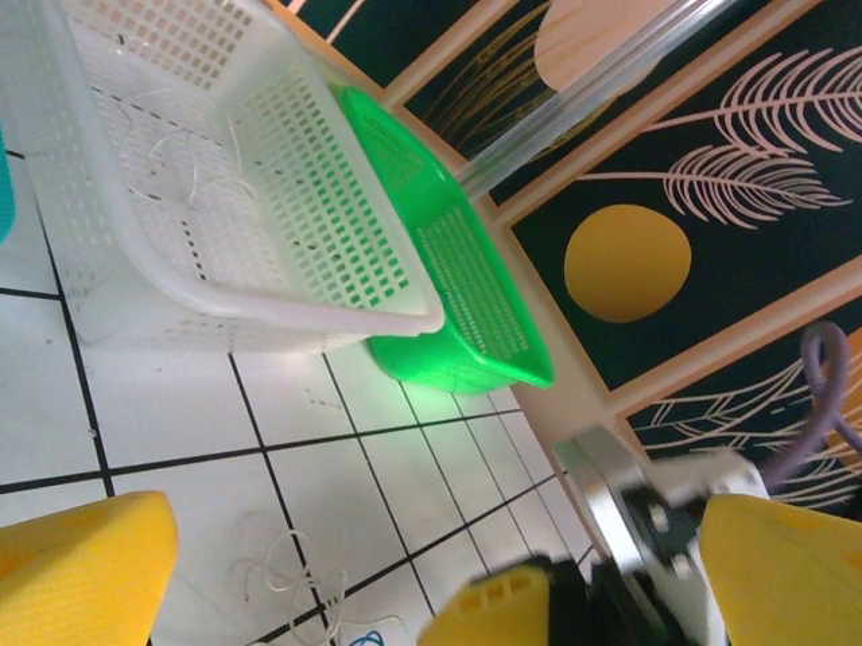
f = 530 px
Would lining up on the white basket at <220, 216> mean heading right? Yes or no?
no
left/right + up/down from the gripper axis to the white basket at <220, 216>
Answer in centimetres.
left: 17.2 cm, down: 3.9 cm
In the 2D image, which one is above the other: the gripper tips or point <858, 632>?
the gripper tips
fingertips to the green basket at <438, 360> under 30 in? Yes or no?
yes
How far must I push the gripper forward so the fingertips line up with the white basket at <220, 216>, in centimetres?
roughly 35.4 cm
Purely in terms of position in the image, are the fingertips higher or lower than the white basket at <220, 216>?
lower
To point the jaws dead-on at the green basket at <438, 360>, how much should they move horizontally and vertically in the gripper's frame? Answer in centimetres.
right: 0.5 cm, down: 16.5 cm
